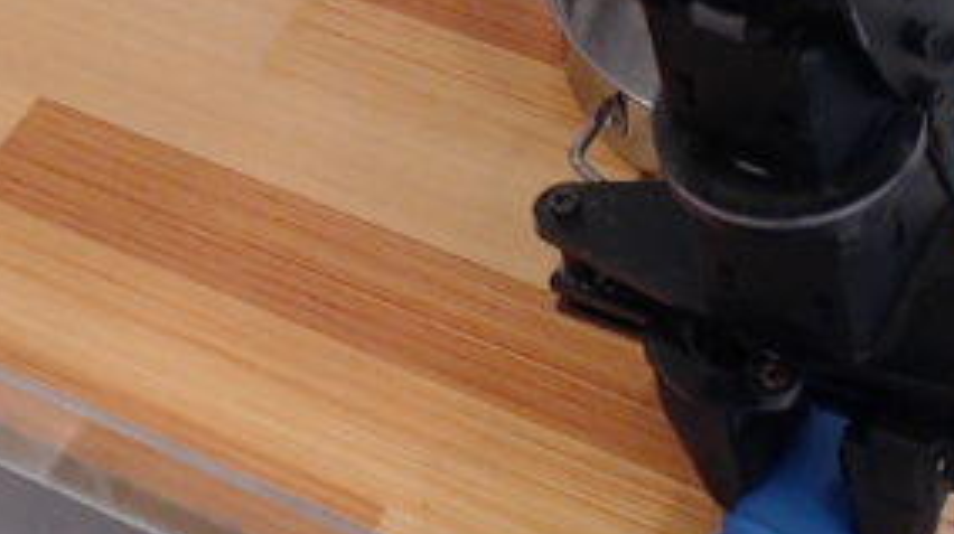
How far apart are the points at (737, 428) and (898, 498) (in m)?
0.03
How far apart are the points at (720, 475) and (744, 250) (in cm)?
7.5
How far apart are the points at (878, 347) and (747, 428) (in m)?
0.05
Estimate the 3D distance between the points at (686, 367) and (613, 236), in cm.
2.6
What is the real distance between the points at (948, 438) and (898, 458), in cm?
0.9
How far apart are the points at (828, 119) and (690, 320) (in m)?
0.08
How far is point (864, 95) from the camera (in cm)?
29.0
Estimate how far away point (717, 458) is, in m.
0.37
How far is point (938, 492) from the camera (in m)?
0.34
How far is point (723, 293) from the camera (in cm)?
33.2
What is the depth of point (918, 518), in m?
0.34
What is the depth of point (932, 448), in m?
0.33
